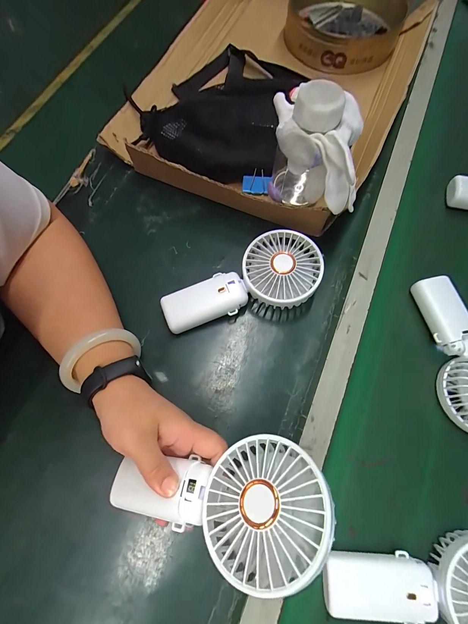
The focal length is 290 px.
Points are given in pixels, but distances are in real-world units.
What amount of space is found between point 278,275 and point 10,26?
2.17 m

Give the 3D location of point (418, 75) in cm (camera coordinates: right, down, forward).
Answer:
(32.3, -41.5, 50.7)

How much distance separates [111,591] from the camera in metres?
0.26

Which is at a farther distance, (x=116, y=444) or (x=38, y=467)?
(x=38, y=467)

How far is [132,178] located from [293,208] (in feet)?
0.76

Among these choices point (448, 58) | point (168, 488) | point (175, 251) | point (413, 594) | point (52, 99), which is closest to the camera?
point (168, 488)

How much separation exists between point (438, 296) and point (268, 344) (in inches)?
8.48

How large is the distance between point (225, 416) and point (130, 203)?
0.989 ft

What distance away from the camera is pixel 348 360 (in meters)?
0.34

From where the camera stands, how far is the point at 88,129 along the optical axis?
152.9cm

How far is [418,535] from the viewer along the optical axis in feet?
0.93

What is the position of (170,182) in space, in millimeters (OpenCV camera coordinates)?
(-86, -174, 390)

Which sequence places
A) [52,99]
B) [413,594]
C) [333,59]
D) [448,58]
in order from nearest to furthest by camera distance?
[413,594] < [333,59] < [448,58] < [52,99]

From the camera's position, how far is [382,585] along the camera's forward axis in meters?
0.25

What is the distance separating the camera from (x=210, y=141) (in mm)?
375

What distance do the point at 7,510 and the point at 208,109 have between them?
0.48 m

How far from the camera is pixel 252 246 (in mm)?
330

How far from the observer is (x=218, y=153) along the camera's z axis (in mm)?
382

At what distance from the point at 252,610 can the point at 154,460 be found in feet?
0.59

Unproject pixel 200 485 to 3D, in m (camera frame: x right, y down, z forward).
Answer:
(-0.026, 0.135, 0.225)

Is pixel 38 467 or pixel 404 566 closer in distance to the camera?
pixel 404 566

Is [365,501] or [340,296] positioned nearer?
[365,501]

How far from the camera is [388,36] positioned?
1.512 feet
